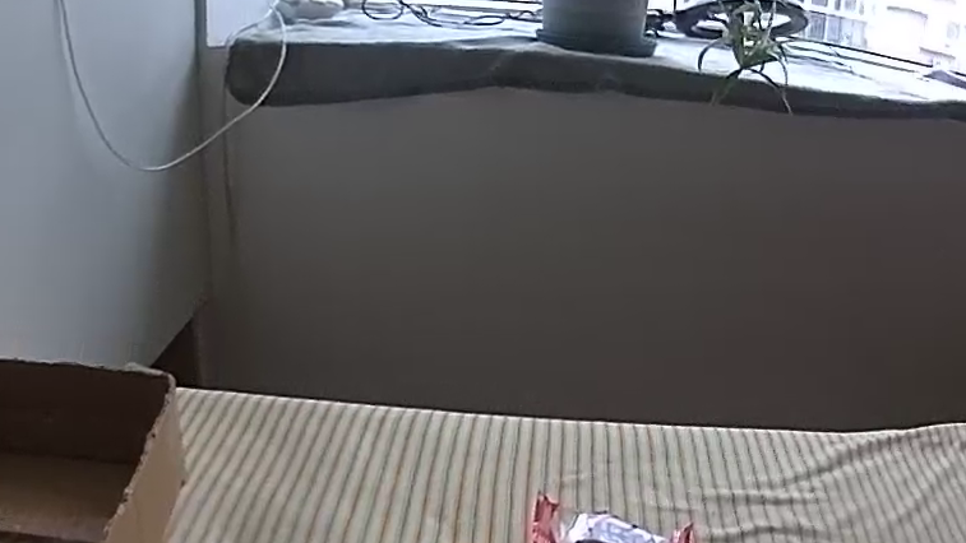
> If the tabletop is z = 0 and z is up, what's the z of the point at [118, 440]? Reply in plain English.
Its height is 0.8 inches.
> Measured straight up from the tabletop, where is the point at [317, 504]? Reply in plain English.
Its height is 0.0 inches.
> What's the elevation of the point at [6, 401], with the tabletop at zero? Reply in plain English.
Its height is 1.6 inches.
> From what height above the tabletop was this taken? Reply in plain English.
The camera is at 10.7 inches.
